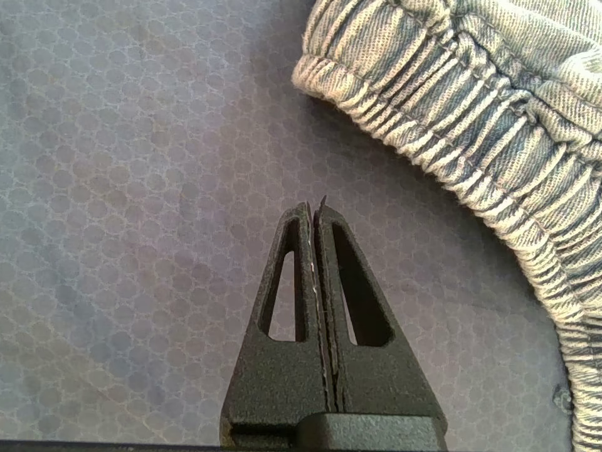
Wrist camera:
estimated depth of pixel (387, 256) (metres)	0.18
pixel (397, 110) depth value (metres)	0.14
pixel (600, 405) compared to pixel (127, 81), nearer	pixel (127, 81)
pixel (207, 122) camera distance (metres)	0.16
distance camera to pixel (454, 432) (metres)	0.17
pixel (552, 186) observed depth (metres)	0.15
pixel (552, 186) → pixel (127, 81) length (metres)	0.16
